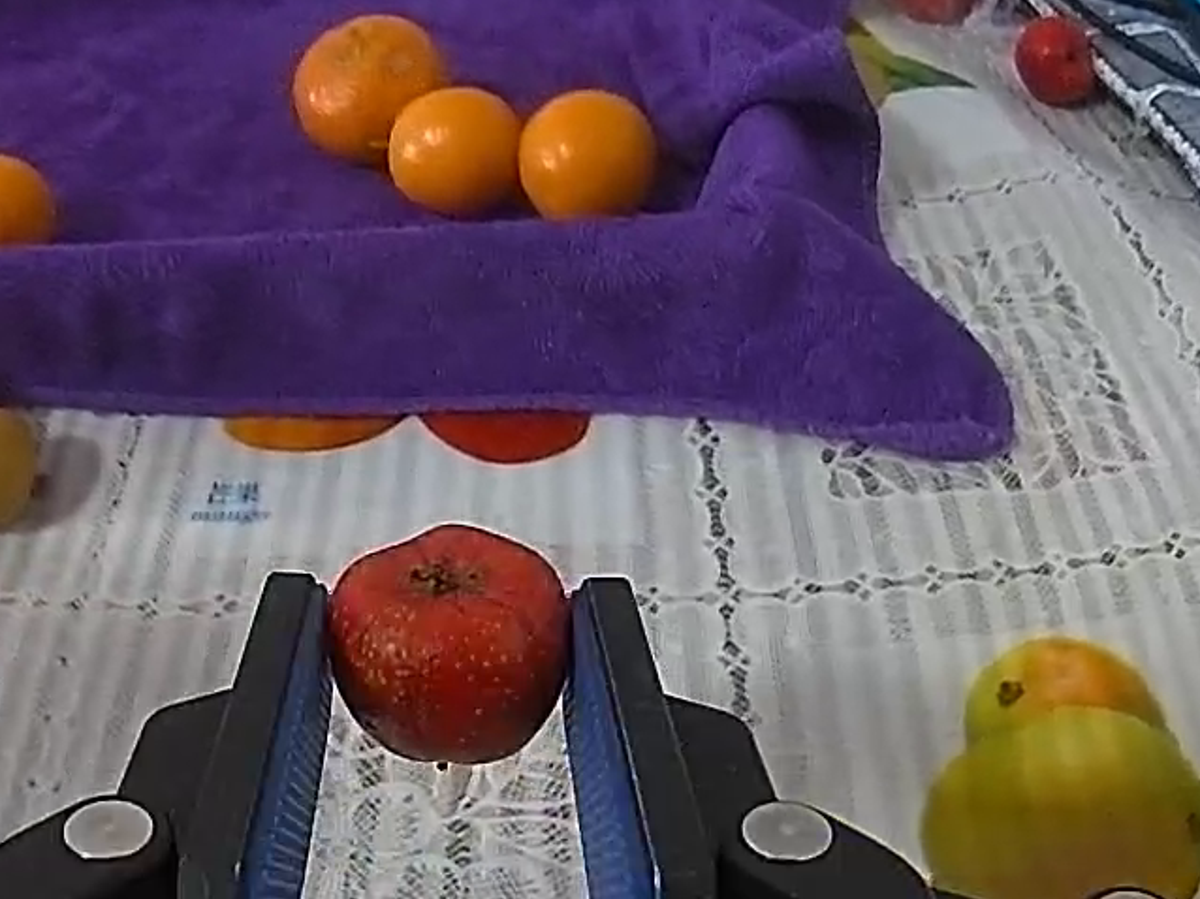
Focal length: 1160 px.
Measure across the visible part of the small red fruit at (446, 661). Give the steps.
Actual size ≈ 2.4 cm
Edges: (442, 766), (453, 525)
Size in pixels = √((453 − 442)² + (766 − 525)²) = 241 px
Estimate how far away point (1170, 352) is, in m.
0.233
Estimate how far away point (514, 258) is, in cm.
22.9
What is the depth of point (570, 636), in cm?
10.8
